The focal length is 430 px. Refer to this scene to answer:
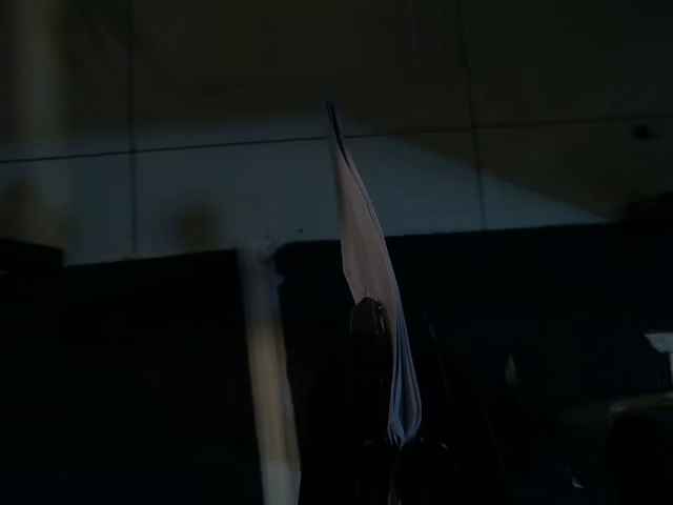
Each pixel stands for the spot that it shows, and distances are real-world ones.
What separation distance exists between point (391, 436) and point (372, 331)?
0.071 feet

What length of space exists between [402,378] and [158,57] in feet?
2.910

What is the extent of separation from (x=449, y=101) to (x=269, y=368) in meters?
0.554

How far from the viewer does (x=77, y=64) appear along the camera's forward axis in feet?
2.617

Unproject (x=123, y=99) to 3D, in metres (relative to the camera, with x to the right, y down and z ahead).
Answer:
(-0.396, -0.279, 0.780)

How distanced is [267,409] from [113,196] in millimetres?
446

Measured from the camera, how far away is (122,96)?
0.782 meters

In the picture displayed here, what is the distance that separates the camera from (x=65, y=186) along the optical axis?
745 millimetres

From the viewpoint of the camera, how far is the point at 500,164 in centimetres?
74.6

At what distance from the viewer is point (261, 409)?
67.2 cm

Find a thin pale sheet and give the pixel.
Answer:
(367, 262)

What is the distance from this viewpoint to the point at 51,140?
769mm

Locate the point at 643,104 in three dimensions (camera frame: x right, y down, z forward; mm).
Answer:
(564, -274, 792)

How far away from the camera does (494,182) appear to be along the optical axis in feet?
2.421

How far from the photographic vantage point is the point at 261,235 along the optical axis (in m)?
0.712
